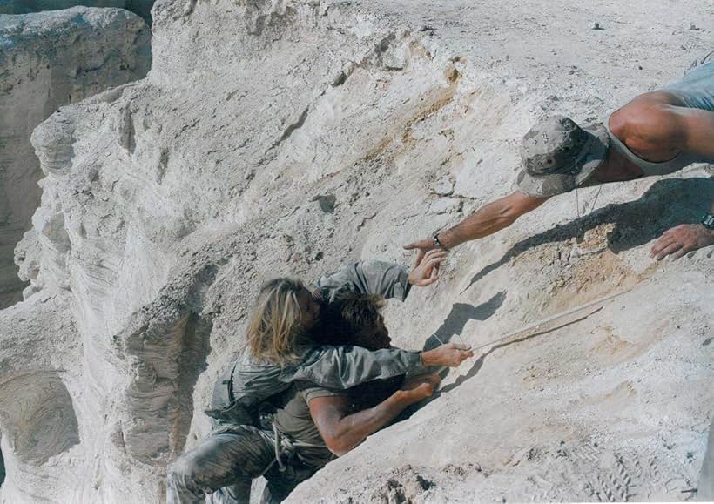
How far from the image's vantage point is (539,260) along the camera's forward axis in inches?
174

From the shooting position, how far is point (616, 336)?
379cm

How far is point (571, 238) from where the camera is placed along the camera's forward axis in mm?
4434

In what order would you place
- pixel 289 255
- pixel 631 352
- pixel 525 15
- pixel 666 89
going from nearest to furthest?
pixel 631 352
pixel 666 89
pixel 289 255
pixel 525 15

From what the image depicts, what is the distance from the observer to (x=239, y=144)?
6.82 metres

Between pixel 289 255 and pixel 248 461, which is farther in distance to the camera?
pixel 289 255

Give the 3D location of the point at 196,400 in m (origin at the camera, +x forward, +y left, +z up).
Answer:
(6.13, 1.02, -0.94)

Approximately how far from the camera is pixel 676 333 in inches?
140

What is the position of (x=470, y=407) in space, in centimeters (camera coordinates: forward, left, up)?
(377, -44, -61)

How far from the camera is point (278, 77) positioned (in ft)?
23.6

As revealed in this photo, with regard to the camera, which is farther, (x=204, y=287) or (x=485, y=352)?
(x=204, y=287)

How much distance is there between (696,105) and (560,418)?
5.62ft

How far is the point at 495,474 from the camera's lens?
3143mm

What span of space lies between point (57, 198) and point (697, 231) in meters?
6.44

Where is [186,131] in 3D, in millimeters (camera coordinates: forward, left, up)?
(7223, 1273, 905)

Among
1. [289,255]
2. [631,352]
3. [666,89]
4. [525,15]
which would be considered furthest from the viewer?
[525,15]

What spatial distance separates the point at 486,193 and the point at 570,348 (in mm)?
1390

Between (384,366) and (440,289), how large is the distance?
2.92 feet

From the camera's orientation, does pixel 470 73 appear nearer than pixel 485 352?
No

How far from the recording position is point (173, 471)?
4320 millimetres

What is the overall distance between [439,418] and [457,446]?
0.31 m

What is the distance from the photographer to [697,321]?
140 inches

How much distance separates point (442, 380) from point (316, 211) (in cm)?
182
